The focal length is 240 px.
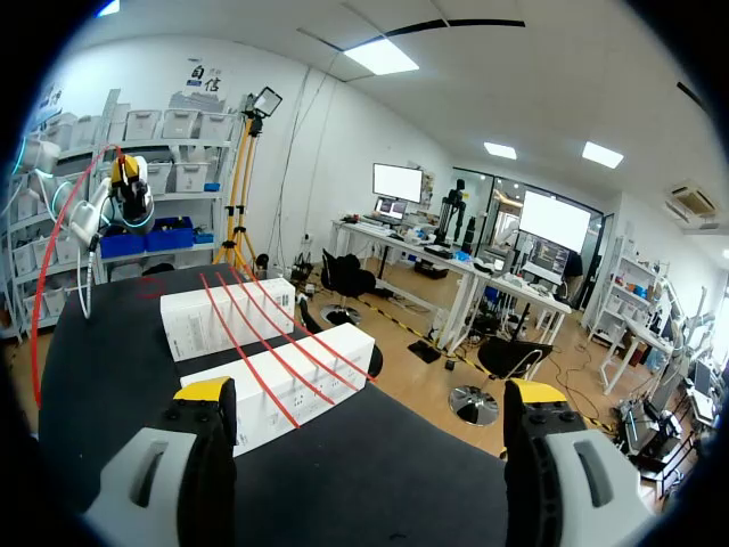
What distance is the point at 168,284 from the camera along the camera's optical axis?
1.791 feet

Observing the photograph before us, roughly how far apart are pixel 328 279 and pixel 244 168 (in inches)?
58.77

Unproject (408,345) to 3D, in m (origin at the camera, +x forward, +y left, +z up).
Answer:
(1.896, -0.308, -0.545)

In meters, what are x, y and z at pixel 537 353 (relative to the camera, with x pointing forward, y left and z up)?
(0.922, -0.809, -0.363)

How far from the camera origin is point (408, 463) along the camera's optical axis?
26.3cm

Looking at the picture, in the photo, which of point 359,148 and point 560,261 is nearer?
point 560,261

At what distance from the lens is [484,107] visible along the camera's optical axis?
2238 millimetres

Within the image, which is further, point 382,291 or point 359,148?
point 359,148

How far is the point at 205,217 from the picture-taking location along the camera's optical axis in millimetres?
1896

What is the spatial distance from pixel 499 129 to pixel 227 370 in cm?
402.2

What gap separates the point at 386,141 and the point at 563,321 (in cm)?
424.3

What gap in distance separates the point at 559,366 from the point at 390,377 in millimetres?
1919

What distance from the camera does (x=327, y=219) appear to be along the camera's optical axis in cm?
319.6

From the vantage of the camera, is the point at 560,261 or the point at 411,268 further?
the point at 411,268

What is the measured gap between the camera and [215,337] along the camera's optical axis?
37.4 cm

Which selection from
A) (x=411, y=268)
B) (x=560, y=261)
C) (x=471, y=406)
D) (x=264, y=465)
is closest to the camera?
(x=264, y=465)

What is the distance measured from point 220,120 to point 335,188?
6.363ft

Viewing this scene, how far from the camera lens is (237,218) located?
2087 millimetres

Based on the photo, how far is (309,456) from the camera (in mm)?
249

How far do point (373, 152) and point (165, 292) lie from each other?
3.520m

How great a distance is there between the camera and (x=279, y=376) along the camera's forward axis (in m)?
0.251

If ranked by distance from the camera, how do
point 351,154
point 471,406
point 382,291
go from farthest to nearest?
1. point 351,154
2. point 382,291
3. point 471,406

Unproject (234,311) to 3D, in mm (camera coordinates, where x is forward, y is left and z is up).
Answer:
(390, 252, -60)
